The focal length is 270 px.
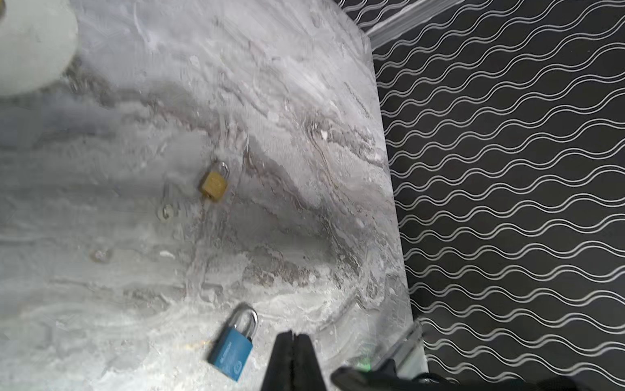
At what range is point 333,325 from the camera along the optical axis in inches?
16.87

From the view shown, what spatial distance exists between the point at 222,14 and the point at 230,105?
11.4 centimetres

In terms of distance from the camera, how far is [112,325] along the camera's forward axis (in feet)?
0.66

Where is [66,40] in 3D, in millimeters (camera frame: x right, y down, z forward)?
(-188, -110, 194)

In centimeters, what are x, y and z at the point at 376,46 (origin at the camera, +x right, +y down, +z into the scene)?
(18.1, -40.3, 79.2)

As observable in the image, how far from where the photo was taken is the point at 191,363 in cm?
24.6

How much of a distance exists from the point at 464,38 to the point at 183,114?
687 mm

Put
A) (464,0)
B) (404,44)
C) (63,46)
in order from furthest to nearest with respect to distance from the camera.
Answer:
(404,44) → (464,0) → (63,46)

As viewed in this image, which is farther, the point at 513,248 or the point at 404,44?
the point at 404,44

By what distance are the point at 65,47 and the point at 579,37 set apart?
797 millimetres

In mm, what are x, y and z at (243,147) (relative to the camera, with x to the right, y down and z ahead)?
(-88, -57, 333)

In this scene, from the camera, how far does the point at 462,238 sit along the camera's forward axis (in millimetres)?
659

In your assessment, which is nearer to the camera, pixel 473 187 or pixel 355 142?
pixel 355 142

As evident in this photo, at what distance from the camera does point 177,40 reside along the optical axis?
0.28 meters

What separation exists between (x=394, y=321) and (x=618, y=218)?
428 millimetres

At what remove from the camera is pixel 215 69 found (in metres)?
0.32

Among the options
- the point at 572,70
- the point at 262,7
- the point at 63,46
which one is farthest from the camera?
the point at 572,70

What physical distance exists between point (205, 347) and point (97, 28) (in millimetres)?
285

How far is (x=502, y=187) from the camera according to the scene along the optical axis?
613 mm

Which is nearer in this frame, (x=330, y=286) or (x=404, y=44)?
(x=330, y=286)

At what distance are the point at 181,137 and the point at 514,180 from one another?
0.65 metres

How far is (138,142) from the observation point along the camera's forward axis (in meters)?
0.23

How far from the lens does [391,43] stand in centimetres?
78.1
